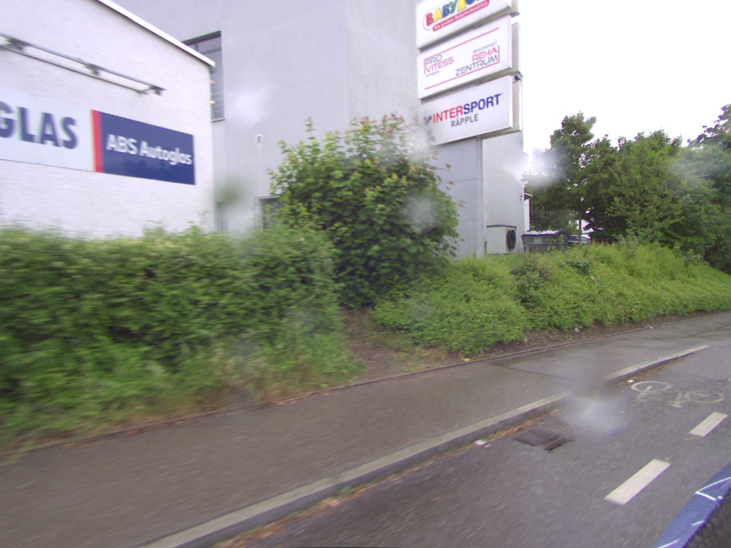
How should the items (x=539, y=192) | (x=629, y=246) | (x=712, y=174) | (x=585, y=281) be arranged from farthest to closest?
(x=712, y=174) > (x=539, y=192) > (x=629, y=246) > (x=585, y=281)

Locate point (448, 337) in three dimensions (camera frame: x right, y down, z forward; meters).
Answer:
(1.30, 0.96, 7.16)

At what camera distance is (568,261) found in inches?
503

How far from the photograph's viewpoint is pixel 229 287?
5108 millimetres

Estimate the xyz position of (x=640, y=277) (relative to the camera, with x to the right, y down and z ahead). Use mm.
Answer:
(8372, 113, 14191)

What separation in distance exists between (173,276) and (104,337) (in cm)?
86

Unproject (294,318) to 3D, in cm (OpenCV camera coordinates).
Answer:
(-96, 58, 611)

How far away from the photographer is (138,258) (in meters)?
4.39

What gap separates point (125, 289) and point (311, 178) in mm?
4835

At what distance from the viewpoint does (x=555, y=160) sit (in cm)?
2294

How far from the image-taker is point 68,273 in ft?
12.9

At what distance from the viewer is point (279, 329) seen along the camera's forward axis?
5670 millimetres

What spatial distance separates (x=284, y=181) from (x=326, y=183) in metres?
1.20

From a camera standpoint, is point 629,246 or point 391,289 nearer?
point 391,289

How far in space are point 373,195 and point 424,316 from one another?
2.21 m

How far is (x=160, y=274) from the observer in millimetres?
4514

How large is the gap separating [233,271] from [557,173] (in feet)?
67.9

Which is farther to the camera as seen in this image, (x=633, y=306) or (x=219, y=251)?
(x=633, y=306)

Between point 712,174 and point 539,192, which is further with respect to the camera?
point 712,174

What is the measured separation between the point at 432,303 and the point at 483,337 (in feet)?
3.14

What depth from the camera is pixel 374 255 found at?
7881 mm

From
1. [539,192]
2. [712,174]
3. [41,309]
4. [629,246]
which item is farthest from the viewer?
[712,174]

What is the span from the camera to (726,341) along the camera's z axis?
10.2 m
